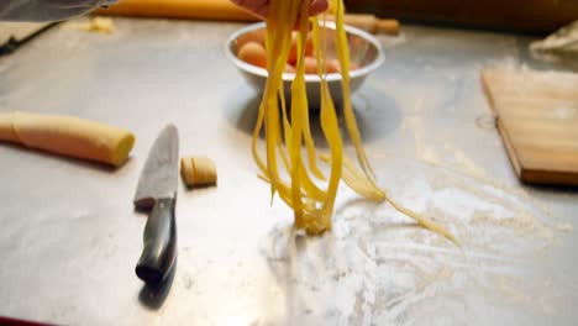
pixel <88, 209> distance from lens (centimetres): 94
farther item, the black knife handle vs the metal mixing bowl: metal mixing bowl
the knife camera depth (centimetres): 89
distance from the black knife handle near <158, 242> to the knife near <158, 208> (centimetres): 7
distance camera to pixel <92, 258> (centimetres): 87
Euclidean distance the metal mixing bowl near <357, 52> to pixel <406, 187> (centimetres): 33
pixel <379, 189> z-depth (centimetres): 98
